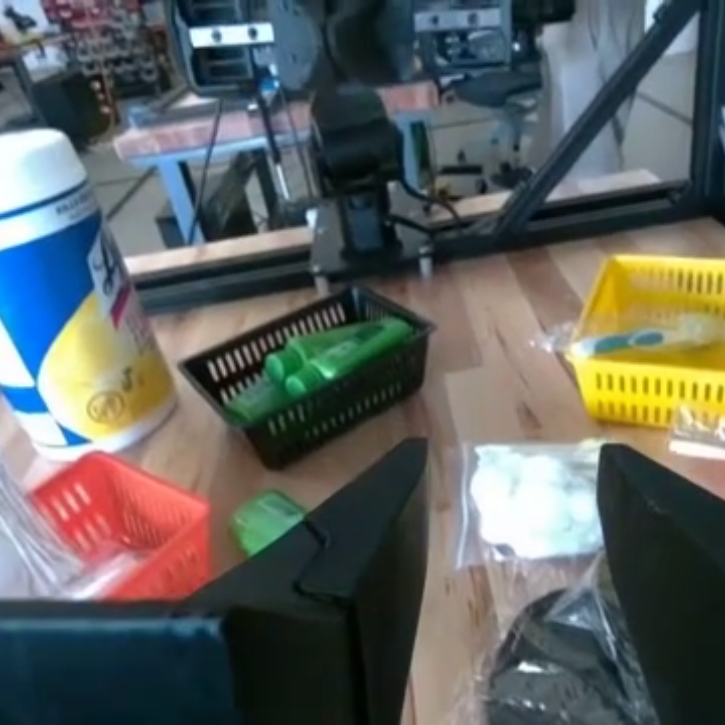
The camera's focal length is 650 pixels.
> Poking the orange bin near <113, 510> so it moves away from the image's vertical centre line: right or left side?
right
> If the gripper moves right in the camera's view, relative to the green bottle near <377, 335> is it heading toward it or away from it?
away from it
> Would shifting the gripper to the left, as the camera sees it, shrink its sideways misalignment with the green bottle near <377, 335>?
yes
